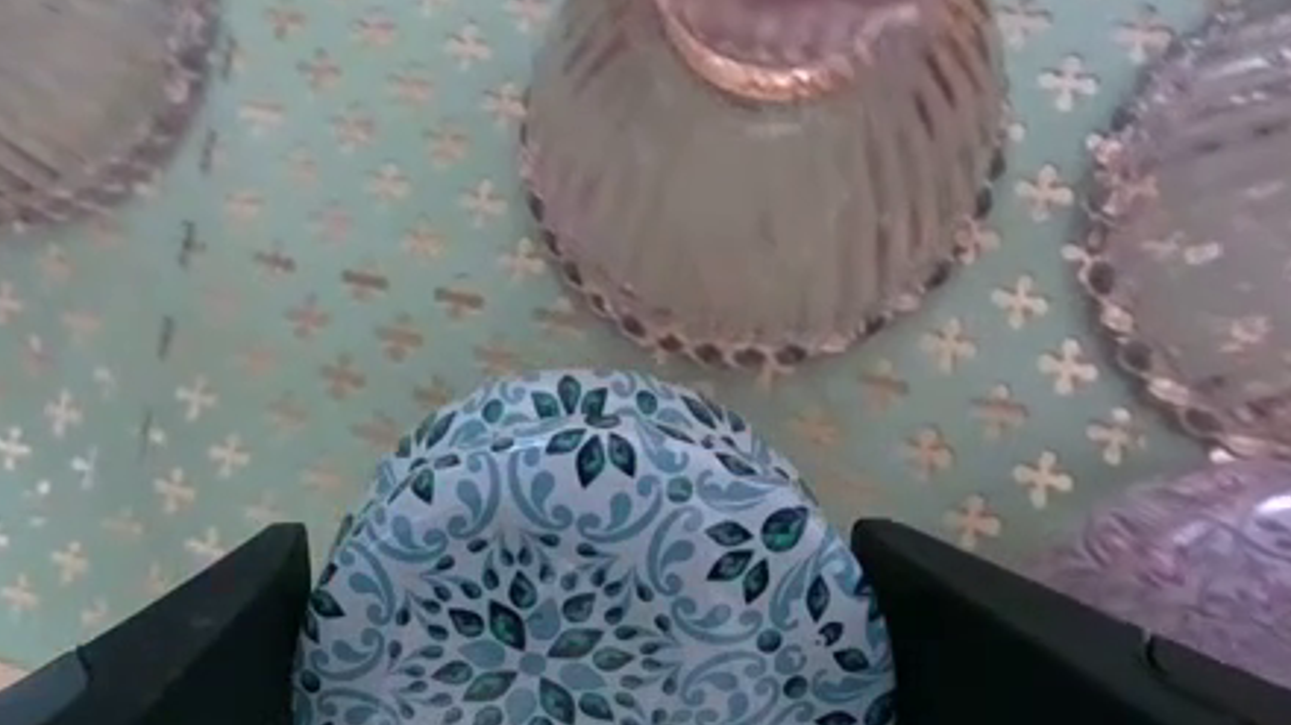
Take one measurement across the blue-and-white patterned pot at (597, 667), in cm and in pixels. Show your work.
Physical size ≈ 5.5 cm
Edges: (300, 658), (890, 658)
Apparent size = 890 − 300 = 590 px
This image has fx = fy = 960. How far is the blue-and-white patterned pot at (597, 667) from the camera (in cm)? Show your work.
Depth = focal length × physical size / apparent size = 960 × 5.5 / 590 = 8.9 cm
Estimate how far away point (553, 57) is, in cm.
14.6
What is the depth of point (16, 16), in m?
0.136
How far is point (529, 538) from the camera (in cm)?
8.6
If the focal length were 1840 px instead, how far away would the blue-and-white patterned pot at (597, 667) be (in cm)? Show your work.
Depth = focal length × physical size / apparent size = 1840 × 5.5 / 590 = 17.2 cm
